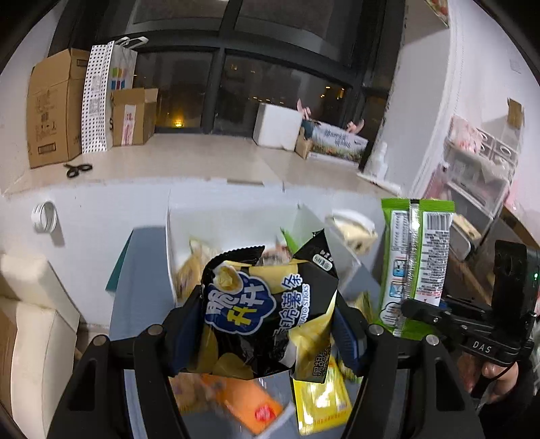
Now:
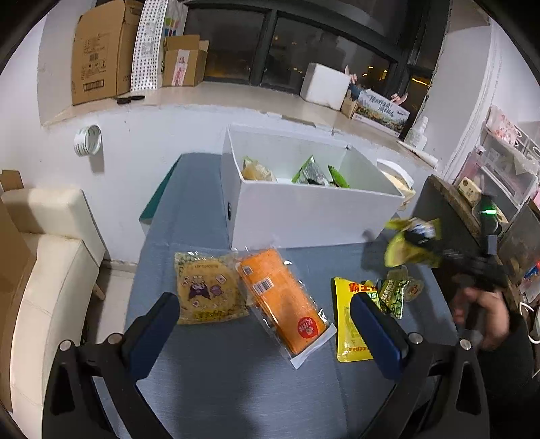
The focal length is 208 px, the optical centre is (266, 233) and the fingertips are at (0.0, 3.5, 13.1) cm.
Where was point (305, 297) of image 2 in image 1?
[259, 388]
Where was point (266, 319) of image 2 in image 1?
[225, 411]
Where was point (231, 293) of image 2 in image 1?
[190, 392]
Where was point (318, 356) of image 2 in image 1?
[279, 433]
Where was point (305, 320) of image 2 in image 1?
[262, 408]
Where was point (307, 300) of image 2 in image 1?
[262, 390]
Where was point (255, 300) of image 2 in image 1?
[212, 398]
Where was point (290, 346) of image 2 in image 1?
[250, 429]
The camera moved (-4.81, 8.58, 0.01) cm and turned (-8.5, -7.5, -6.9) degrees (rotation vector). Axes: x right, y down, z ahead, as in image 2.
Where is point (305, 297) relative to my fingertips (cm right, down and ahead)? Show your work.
Match in image 1: (259, 388)
Lens distortion: too large to triangulate
Estimated depth ≈ 23.9 cm
Right of the camera ≈ 4.7 cm
Down from the camera ≈ 7.6 cm
From the fingertips = (right, down, depth) - fingertips = (4.7, 7.6, 23.9) - (0.0, 3.5, 13.1) = (4.7, 4.1, 10.8) cm
Between the fingers? no
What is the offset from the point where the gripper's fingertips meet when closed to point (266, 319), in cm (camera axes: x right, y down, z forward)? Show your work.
Match in image 1: (225, 411)
Lens distortion: too large to triangulate
Estimated depth ≈ 21.5 cm
Right of the camera ≈ 0.0 cm
Down from the camera ≈ 9.4 cm
From the fingertips = (right, down, depth) - fingertips = (0.0, 9.4, 21.5) - (0.0, 3.5, 13.1) = (0.0, 5.9, 8.4) cm
Between the fingers? no
